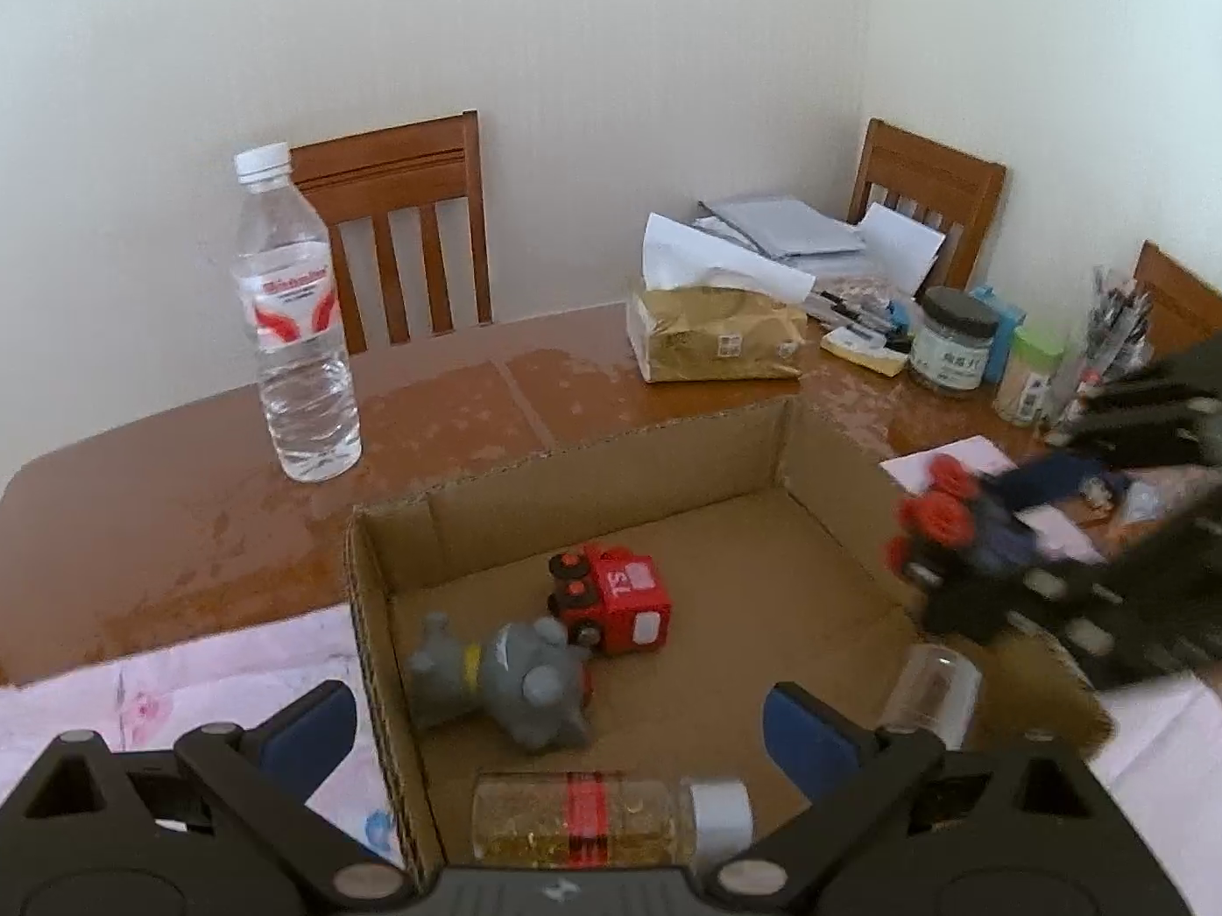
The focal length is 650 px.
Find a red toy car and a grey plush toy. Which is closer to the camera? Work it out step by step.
Red toy car: at (609, 595), depth ≈ 28.3 cm
Grey plush toy: at (526, 674), depth ≈ 24.3 cm
Depths: 24.3 < 28.3
Closer to the camera: grey plush toy
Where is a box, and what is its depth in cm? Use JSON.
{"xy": [765, 520], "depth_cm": 36.3}
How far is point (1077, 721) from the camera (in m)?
0.191
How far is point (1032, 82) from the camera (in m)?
0.741
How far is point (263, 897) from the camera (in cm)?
5.3
